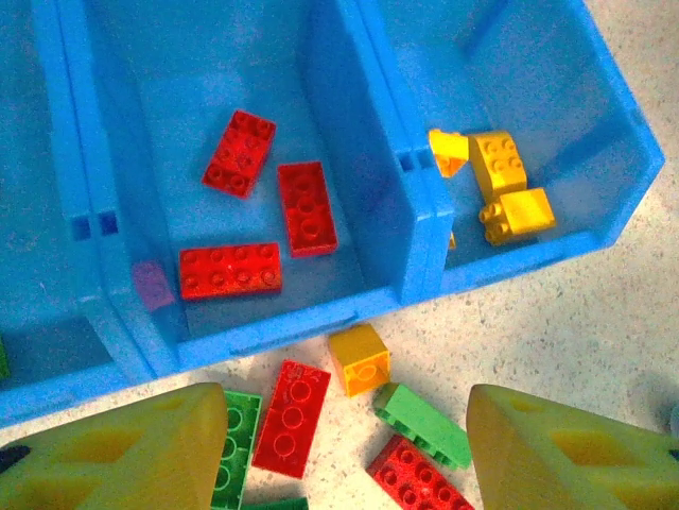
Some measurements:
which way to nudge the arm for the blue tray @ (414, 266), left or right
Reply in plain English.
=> Pretty sure it's right.
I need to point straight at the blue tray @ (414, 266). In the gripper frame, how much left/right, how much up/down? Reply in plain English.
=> You'd move 37 millimetres right and 35 millimetres down.
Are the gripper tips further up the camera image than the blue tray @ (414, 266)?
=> No.
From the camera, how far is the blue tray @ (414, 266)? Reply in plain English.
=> Estimated at 225 millimetres.
